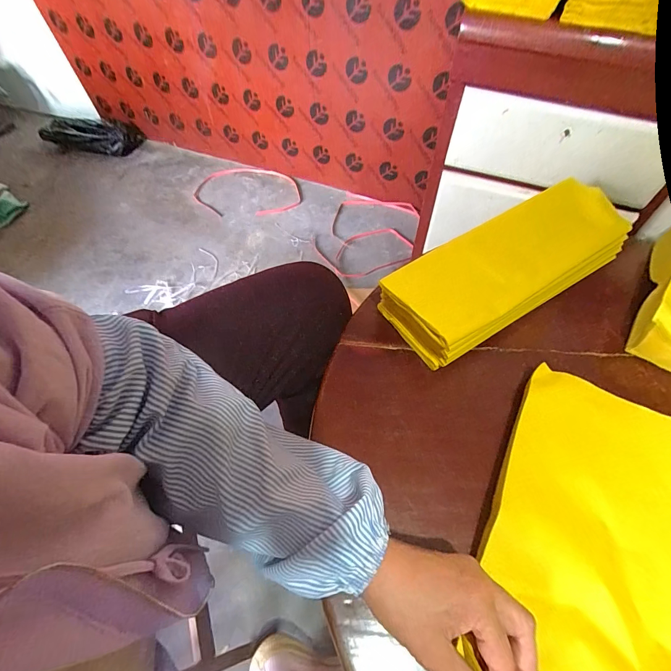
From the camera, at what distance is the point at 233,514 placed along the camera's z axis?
0.845ft

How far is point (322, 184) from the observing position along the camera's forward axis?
4.786 ft

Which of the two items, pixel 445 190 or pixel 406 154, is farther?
pixel 406 154

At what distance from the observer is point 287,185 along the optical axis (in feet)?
4.809

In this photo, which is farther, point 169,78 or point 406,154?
point 169,78

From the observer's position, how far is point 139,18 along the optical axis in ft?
3.883

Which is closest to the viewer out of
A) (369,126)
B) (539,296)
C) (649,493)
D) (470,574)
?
(470,574)

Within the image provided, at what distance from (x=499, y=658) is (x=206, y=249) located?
1350 millimetres

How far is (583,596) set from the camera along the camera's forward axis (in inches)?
11.55

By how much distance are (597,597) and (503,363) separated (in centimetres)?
23.3

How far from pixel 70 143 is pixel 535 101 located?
1.915 m

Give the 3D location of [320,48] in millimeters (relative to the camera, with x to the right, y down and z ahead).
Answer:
(-50, -992, 1222)

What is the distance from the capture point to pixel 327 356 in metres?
0.446

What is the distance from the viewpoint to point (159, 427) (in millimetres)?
249

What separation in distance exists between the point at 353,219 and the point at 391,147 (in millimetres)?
285

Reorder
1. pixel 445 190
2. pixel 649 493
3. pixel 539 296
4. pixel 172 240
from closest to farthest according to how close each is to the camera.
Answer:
pixel 649 493, pixel 539 296, pixel 445 190, pixel 172 240

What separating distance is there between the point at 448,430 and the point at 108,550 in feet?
1.053

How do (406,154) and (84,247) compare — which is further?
(84,247)

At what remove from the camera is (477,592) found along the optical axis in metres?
0.249

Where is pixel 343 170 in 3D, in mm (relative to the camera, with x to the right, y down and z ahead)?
(30, -645, 1381)

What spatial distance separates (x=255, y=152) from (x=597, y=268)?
1.403m

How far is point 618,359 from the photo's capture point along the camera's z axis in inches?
17.44

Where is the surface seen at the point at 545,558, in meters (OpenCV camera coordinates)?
(0.182, 0.193, 0.306)
